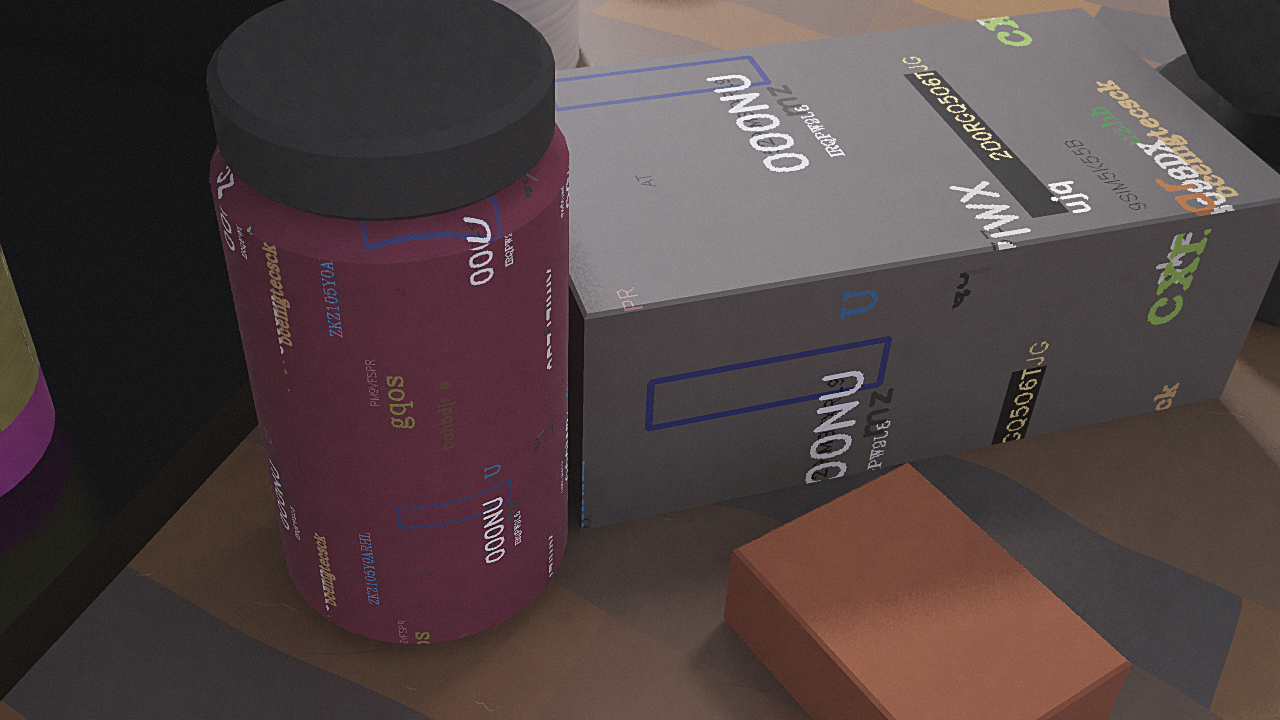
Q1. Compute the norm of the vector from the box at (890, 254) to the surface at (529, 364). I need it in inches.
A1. 3.5

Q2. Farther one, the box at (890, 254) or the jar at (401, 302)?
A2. box

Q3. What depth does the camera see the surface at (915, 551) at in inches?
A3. 10.9

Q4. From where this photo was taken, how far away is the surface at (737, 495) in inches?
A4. 12.5

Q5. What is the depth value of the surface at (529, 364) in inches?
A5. 9.6

